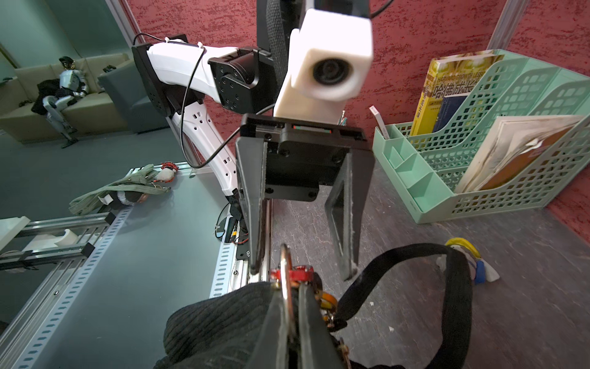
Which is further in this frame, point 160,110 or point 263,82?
point 160,110

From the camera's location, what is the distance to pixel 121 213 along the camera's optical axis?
67.8 cm

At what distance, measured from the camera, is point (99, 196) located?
0.641 metres

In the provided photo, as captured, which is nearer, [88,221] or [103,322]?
[103,322]

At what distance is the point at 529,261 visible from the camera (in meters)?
0.443

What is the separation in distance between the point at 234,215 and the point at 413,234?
450 mm

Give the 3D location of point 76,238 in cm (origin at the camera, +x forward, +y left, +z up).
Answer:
(62.4, 64.7, -16.3)

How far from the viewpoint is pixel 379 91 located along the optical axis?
686mm

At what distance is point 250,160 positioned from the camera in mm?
136

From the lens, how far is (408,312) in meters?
0.402

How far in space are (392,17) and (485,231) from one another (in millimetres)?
567

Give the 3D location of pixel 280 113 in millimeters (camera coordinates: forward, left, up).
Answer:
(159, 8, 48)

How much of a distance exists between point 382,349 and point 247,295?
38.9 cm

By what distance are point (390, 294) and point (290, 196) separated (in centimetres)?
37.6

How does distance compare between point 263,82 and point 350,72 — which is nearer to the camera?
point 350,72

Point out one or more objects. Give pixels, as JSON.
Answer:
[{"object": "woven black strap", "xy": [456, 303]}]

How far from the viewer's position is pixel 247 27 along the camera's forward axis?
0.559 metres

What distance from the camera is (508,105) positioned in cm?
51.7
